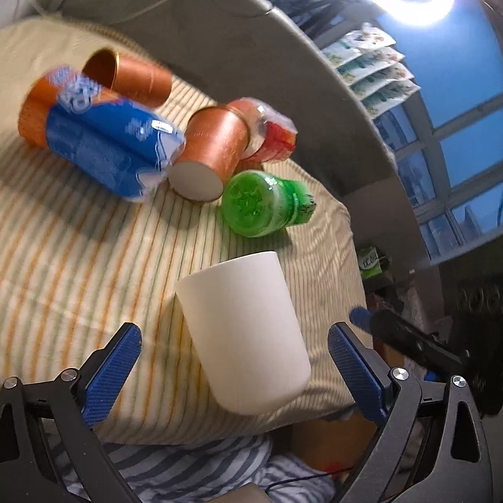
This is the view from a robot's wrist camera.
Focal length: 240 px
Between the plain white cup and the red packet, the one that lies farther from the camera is the red packet.
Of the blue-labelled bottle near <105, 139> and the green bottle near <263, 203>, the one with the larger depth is the green bottle.
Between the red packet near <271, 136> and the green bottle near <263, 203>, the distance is four inches.
